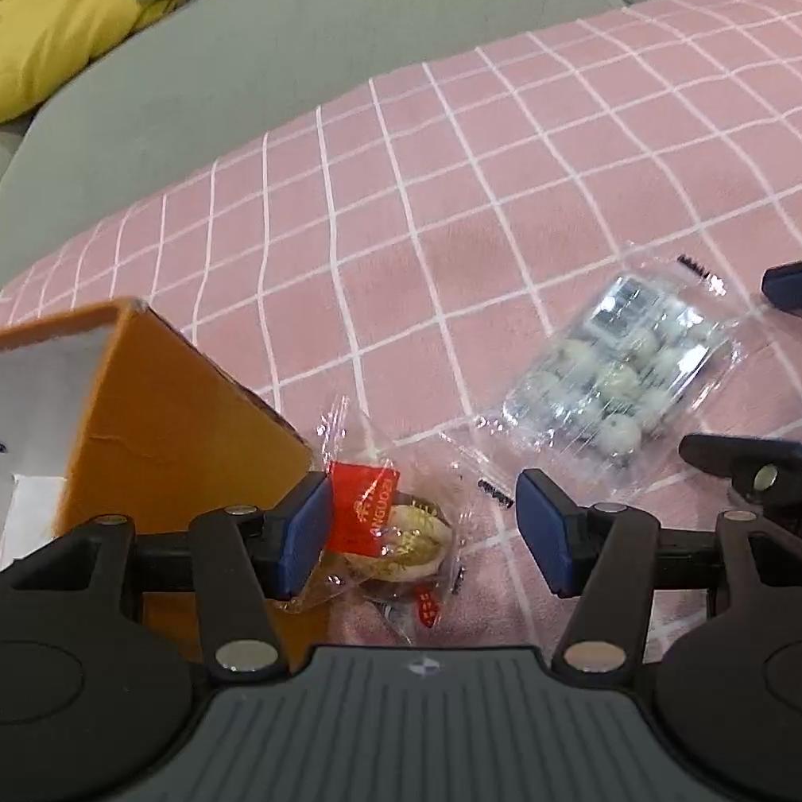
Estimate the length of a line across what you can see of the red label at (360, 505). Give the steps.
Physical size: about 2.7 cm
Edges: (357, 556), (364, 464)
Apparent size = sqrt((364 - 357)^2 + (556 - 464)^2) = 92 px
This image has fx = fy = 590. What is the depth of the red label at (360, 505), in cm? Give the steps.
Distance = focal length * physical size / apparent size = 590 * 2.7 / 92 = 17.3 cm
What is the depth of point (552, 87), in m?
0.309
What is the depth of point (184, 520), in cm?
13.2
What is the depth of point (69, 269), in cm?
37.2
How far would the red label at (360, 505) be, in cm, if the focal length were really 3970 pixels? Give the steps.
Distance = focal length * physical size / apparent size = 3970 * 2.7 / 92 = 116.5 cm
